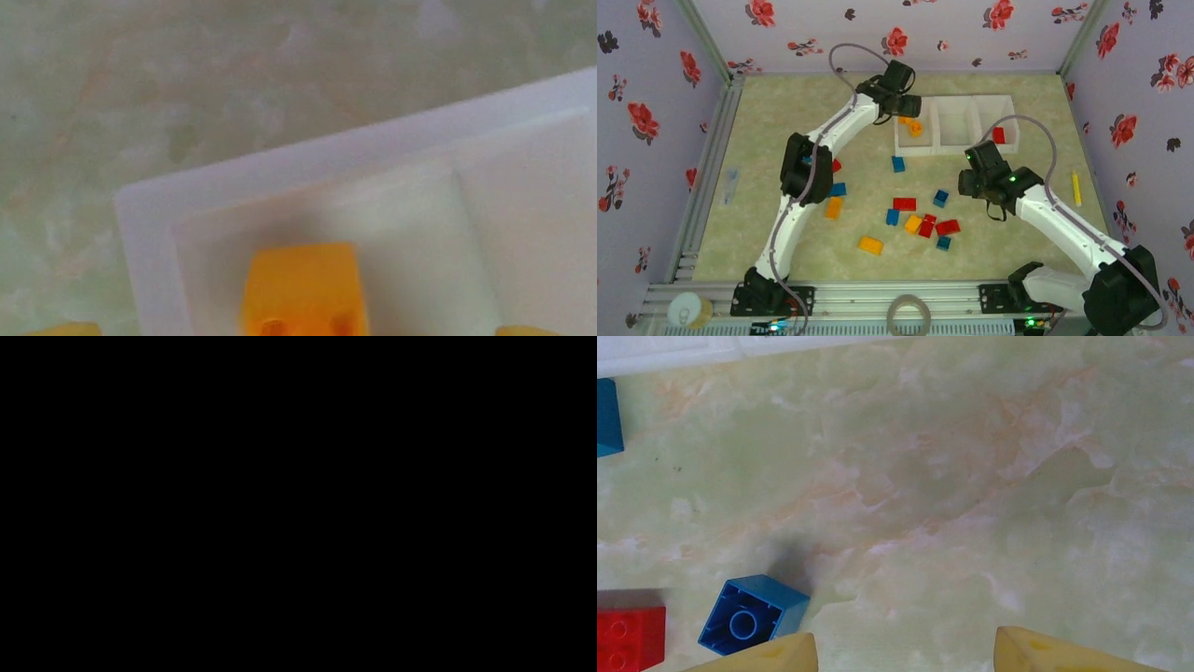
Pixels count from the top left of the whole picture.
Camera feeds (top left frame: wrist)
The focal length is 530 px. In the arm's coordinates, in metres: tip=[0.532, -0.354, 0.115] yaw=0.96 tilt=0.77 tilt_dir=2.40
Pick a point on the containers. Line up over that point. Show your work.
Containers: pixel (151, 236)
Spot straight below the gripper: (273, 308)
Gap right in the image ≈ -0.029 m
Gap up in the image ≈ 0.015 m
Image right, in the arm's axes = (cos(yaw), sin(yaw)) = (cos(0.96), sin(0.96)) = (0.574, 0.819)
Image up, in the arm's axes = (-sin(yaw), cos(yaw)) = (-0.819, 0.574)
Move = gap right * image right + gap up * image up = -0.029 * (0.574, 0.819) + 0.015 * (-0.819, 0.574) = (-0.029, -0.015) m
New position = tip + move = (0.532, -0.354) + (-0.029, -0.015) = (0.503, -0.369) m
Distance to move = sqrt((-0.029)^2 + (-0.015)^2) = 0.033 m
Lined up before moving (within 0.02 m)? 0.033 >= 0.02, so no
